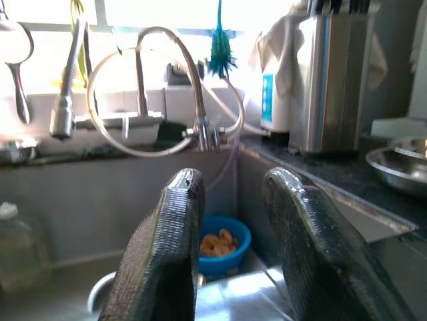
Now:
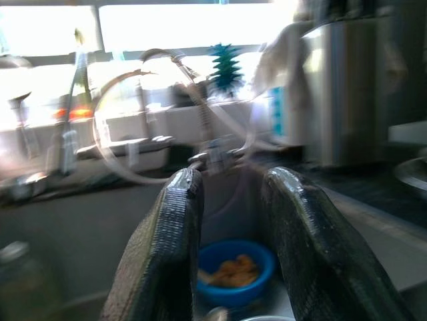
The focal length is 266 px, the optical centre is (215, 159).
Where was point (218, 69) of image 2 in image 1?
[214, 52]
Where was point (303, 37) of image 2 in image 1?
[298, 28]
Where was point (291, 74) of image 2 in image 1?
[282, 63]
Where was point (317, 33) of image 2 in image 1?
[311, 25]
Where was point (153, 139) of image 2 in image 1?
[148, 114]
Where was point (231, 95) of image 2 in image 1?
[225, 79]
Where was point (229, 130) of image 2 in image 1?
[220, 111]
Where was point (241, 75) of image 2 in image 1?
[235, 60]
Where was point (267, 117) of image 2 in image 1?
[257, 102]
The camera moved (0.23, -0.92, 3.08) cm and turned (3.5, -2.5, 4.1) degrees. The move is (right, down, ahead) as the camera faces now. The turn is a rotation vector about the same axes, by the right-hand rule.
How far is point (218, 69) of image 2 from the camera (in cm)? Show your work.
In image 1: (214, 52)
Lens distortion: small
Without the rotation = (214, 52) rotated by (-3.5, 2.5, -4.1) degrees = (219, 70)
Shift in x = 219 - 218 = 1 px, too small to triangulate
Depth by eye ~ 42.2 cm
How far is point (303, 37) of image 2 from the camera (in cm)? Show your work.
In image 1: (298, 28)
Lens distortion: small
Without the rotation = (298, 28) rotated by (-3.5, 2.5, -4.1) degrees = (299, 40)
Shift in x = 299 - 303 = -4 px, too small to triangulate
Depth by eye ~ 46.3 cm
